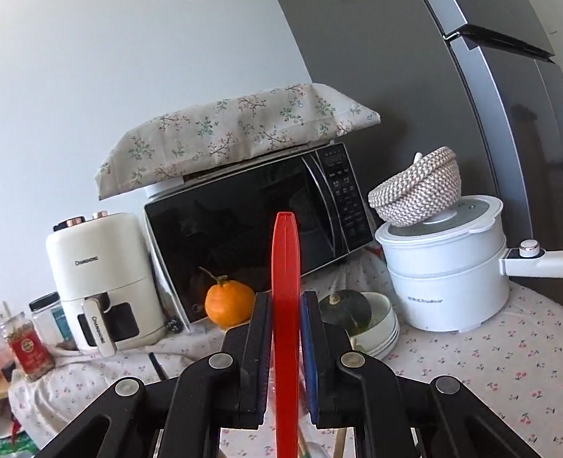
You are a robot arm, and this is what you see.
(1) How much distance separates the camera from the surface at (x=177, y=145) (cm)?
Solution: 52.1cm.
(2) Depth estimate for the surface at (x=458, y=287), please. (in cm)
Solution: I'd say 39.9cm.
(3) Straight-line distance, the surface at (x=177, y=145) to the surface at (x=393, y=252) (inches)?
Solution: Around 16.3in.
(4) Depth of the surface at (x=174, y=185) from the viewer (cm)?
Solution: 53.6cm, roughly.
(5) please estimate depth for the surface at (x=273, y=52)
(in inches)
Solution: 37.4in.
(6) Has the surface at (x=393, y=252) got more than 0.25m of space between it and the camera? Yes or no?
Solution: Yes
